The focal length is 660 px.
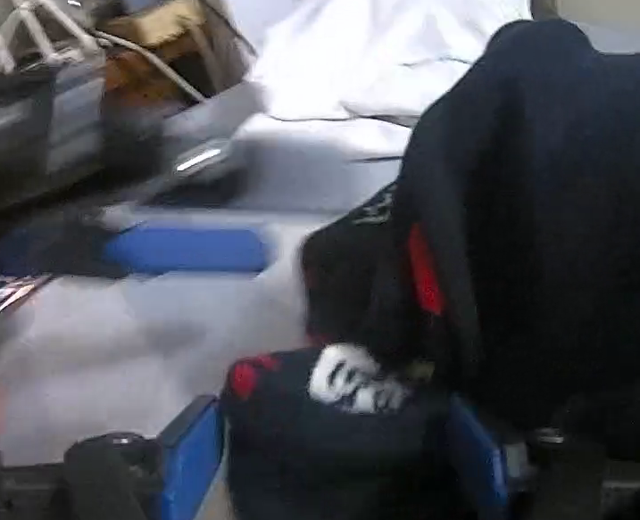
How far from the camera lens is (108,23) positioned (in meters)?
0.756

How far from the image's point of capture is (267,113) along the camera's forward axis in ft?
1.490

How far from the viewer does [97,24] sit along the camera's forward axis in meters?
0.781

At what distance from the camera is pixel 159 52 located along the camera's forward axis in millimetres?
772

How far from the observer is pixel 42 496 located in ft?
0.275

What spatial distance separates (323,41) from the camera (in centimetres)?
44.0
